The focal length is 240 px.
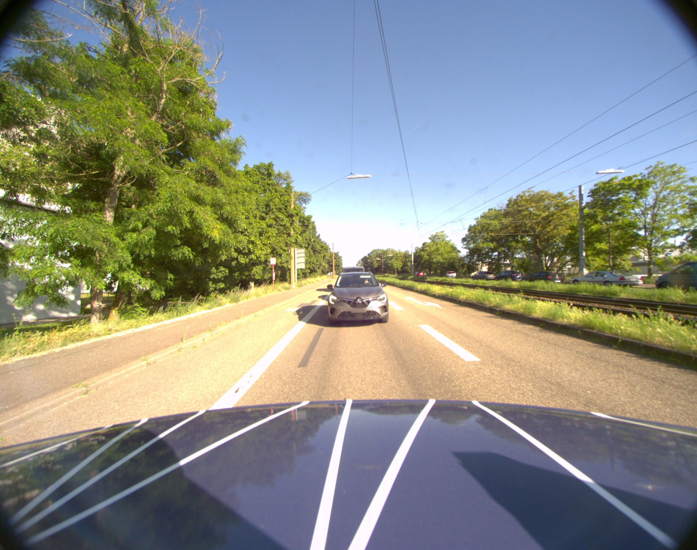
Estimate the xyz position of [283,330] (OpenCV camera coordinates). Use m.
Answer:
(-2.03, 1.61, 7.53)

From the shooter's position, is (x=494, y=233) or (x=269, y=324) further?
(x=494, y=233)

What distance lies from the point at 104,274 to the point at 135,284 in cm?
77

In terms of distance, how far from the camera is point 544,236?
33722 mm

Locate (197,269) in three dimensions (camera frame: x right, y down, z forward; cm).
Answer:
(-747, -39, 1202)

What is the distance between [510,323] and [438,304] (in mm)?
4411

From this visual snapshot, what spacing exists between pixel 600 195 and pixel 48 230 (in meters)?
40.6

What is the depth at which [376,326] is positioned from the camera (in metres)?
7.58

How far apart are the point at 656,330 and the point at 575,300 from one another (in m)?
10.5

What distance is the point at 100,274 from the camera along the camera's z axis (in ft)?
25.3

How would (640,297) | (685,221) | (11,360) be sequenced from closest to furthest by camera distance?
(11,360) → (640,297) → (685,221)

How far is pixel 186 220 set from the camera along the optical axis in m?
7.93

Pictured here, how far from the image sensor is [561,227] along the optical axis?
118 ft

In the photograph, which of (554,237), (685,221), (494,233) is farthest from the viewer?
(494,233)

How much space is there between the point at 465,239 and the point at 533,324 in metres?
44.3

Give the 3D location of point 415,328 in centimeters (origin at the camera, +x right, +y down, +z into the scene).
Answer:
(191, 149, 719)

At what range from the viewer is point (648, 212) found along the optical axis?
26068 mm

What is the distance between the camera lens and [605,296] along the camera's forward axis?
1261cm

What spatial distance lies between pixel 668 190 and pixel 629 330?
104 ft

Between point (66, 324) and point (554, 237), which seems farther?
point (554, 237)

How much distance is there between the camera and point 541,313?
6.99 meters

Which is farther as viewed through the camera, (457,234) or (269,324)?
(457,234)

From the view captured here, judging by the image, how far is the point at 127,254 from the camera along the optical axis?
7638 mm
